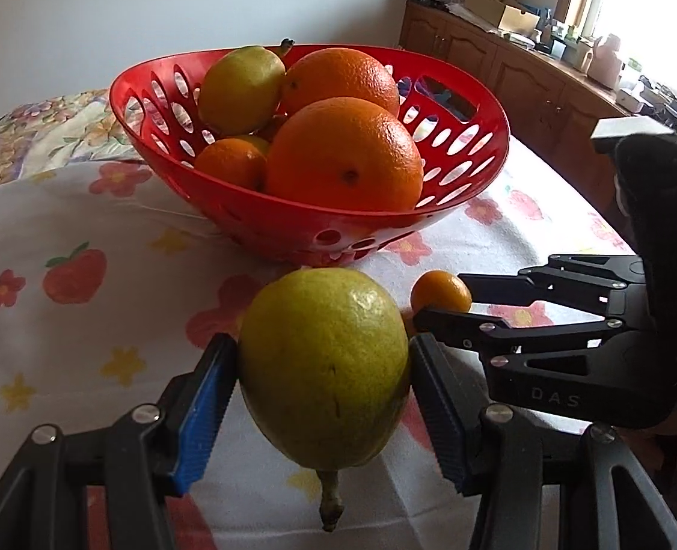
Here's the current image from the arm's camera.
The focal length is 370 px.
I'd like the distance from the camera to point column 95, row 216. (Unit: millimetres) 228
I'd like the distance from the camera to point column 206, row 400. (Unit: millimetres) 86
I'd like the distance from the camera to point column 409, row 57. (Unit: millimetres) 267
I'd like the distance from the camera to point column 287, row 130. (Unit: millimetres) 162
I'd like the distance from the camera to point column 201, row 389. (Unit: millimetres) 86
I'd like the distance from the camera to point column 81, row 85. (Unit: millimetres) 1367
